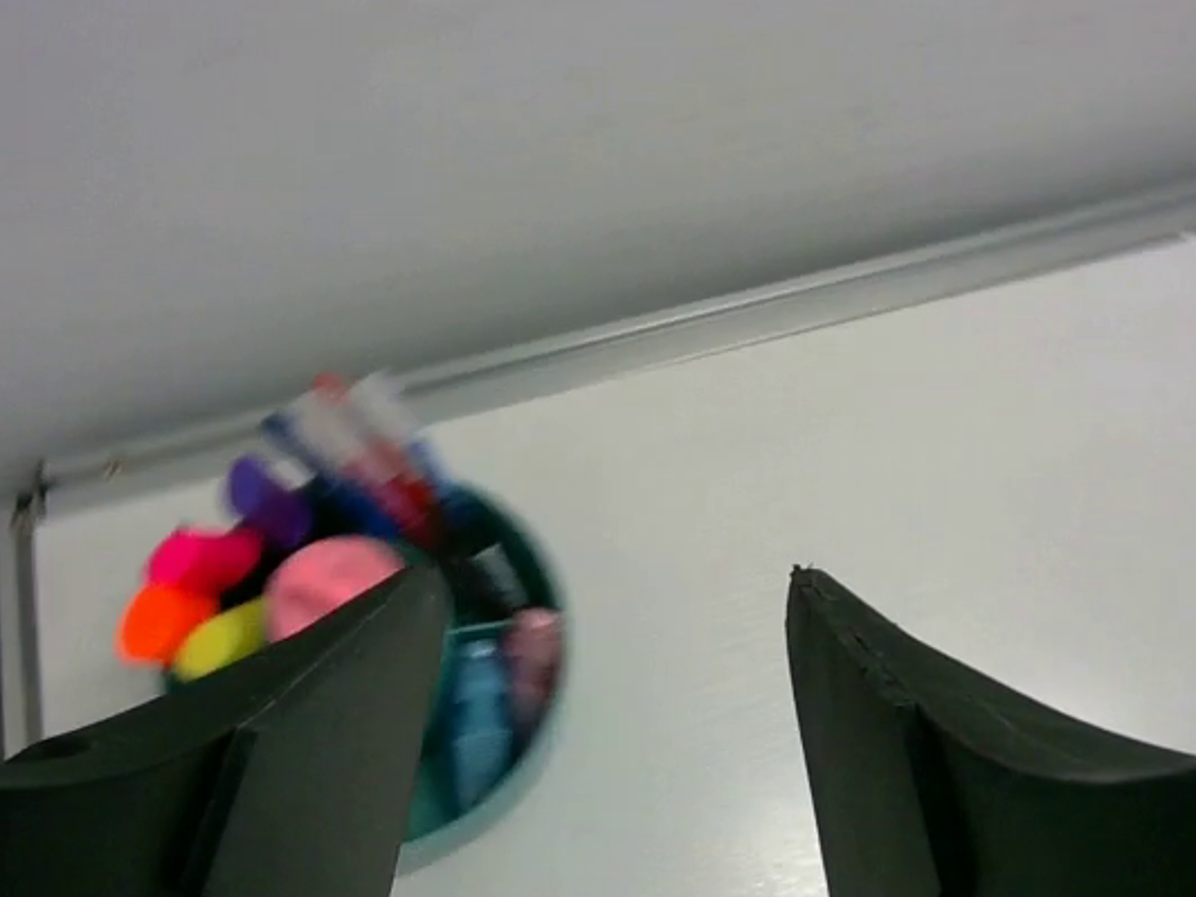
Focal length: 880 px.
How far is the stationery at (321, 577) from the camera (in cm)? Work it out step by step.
Actual size ≈ 4.1 cm
Edge pixels: (265, 612), (380, 542)
Size in the image = √((380 - 265)² + (612 - 542)²) = 135 px
Distance from the camera = focal length · actual size / size in the image = 880 · 4.1 / 135 = 26.7 cm
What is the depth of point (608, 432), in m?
0.489
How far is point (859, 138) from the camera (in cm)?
51.2
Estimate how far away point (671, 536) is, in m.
0.462
